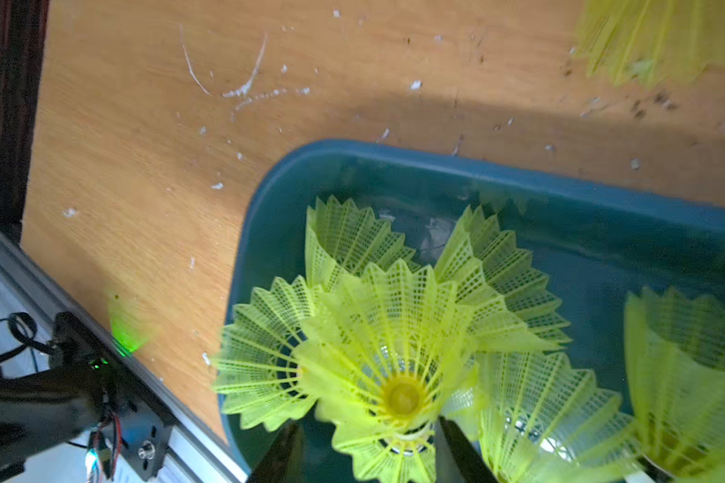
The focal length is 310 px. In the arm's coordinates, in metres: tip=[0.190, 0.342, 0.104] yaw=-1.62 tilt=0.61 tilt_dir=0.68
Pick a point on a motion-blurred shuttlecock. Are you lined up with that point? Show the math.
Motion-blurred shuttlecock: at (710, 420)
Spot straight below the gripper: (398, 390)
Gap right in the image ≈ 0.099 m
Gap up in the image ≈ 0.005 m (as if seen from straight overhead; perspective puts the point's pixel below the landing spot)
Image right, in the arm's axes = (cos(yaw), sin(yaw)) = (cos(-1.62), sin(-1.62)) = (-0.049, -0.999)
Image up, in the arm's axes = (-sin(yaw), cos(yaw)) = (0.999, -0.049)
Move = gap right × image right + gap up × image up = 0.099 × (-0.049, -0.999) + 0.005 × (0.999, -0.049) = (0.000, -0.099) m
New position = tip + move = (0.190, 0.342) + (0.000, -0.099) = (0.190, 0.243) m
Length of the move = √(0.000² + (-0.099)²) = 0.099 m
Lined up (within 0.02 m)? 0.099 ≥ 0.02, so no
